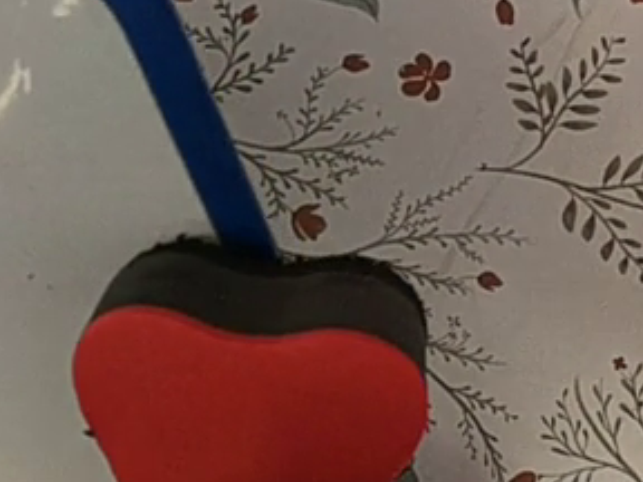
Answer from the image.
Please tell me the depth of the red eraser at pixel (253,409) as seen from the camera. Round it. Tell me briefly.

3 inches, roughly.

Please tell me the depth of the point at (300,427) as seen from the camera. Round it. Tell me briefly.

3 inches, roughly.

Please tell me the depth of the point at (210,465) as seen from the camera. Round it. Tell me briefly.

3 inches, roughly.

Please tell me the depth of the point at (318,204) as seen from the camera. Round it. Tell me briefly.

9 inches, roughly.

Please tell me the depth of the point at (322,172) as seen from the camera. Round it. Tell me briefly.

9 inches, roughly.

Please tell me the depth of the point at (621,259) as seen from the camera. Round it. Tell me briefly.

9 inches, roughly.

